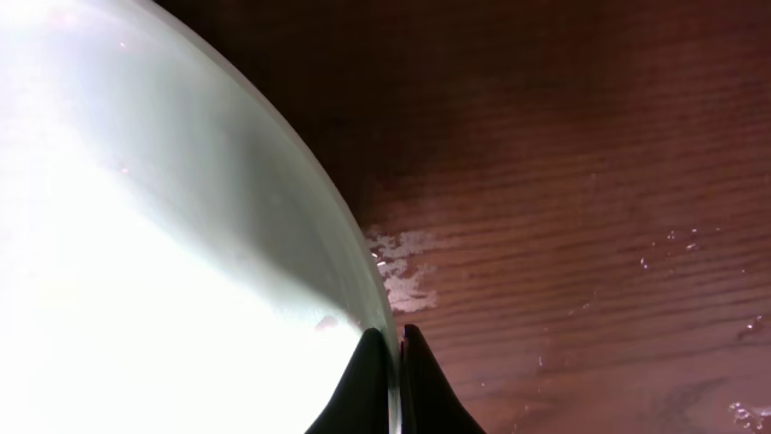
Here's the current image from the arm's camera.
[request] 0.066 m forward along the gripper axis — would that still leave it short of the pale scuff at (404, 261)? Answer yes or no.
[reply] no
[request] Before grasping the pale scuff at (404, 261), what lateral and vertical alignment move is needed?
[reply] 0.008 m to the right, 0.001 m up
